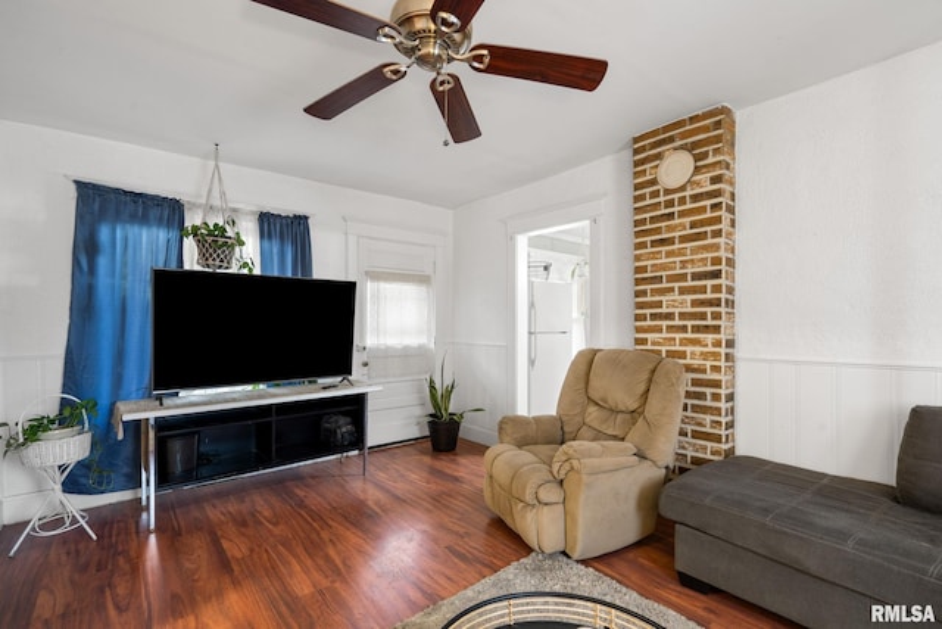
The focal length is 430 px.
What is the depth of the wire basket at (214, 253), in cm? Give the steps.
Edges: (195, 248), (235, 248)
True size ≈ 28.4 cm
Size in the image = 235 − 195 = 40 px
Depth = focal length × true size ÷ size in the image = 430 × 28.4 ÷ 40 = 305.3 cm
